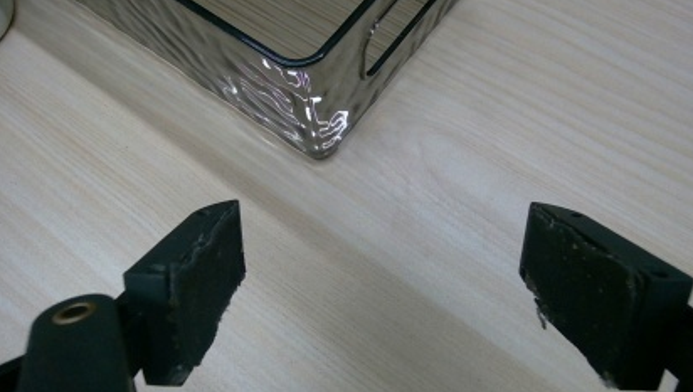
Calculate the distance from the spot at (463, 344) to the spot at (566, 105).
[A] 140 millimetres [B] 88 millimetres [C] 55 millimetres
[A] 140 millimetres
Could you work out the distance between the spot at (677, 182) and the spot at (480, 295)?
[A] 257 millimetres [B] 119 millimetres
[B] 119 millimetres
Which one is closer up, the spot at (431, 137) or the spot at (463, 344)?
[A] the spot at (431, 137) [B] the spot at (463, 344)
[B] the spot at (463, 344)
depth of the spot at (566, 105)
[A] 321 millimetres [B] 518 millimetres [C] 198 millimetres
[C] 198 millimetres
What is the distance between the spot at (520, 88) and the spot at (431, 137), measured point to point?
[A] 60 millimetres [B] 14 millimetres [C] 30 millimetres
[A] 60 millimetres
